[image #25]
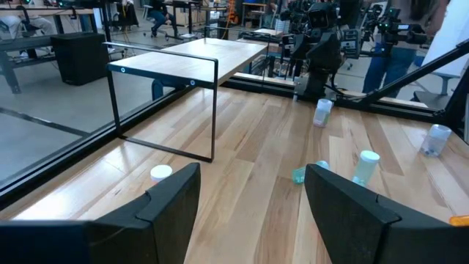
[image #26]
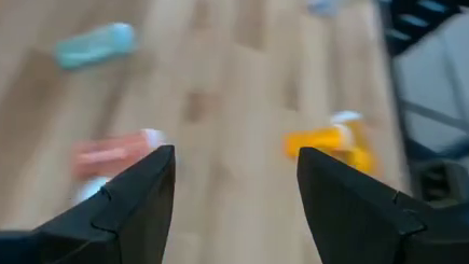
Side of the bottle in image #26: left.
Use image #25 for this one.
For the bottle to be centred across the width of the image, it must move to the left.
